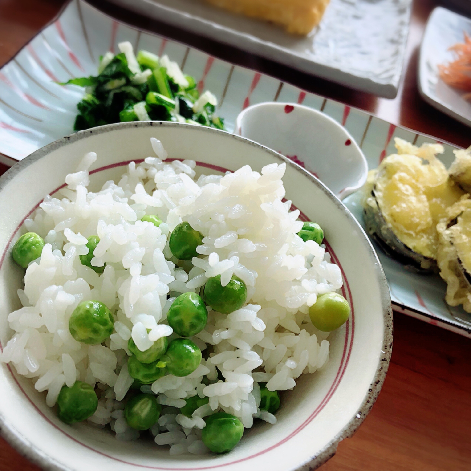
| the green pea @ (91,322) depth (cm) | 15.5 |
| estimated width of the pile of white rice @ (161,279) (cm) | 8.3 |
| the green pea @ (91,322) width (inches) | 0.4 |
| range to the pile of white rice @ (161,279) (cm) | 16.4 |
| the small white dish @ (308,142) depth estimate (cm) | 25.2 |
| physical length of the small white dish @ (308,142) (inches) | 2.1 |
